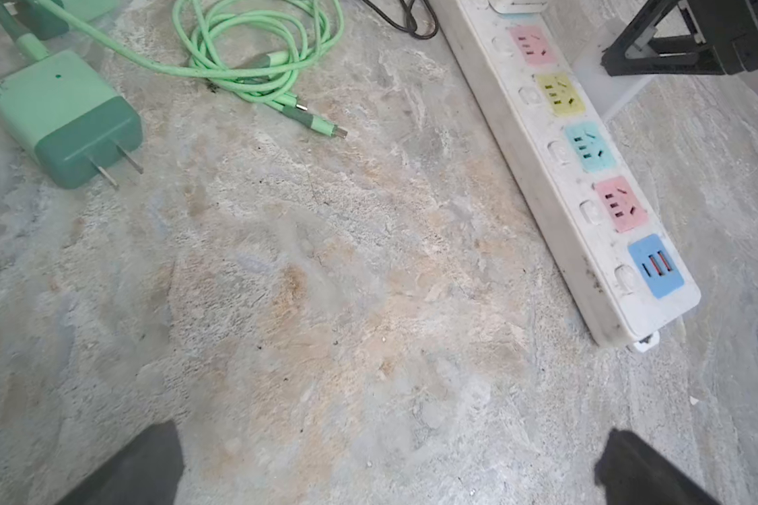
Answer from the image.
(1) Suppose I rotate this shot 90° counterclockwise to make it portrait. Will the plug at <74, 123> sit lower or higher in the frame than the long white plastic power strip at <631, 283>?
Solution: Lower
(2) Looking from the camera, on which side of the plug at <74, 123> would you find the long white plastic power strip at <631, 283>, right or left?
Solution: Right
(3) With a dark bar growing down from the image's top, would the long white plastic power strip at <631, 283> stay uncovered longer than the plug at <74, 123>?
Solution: Yes
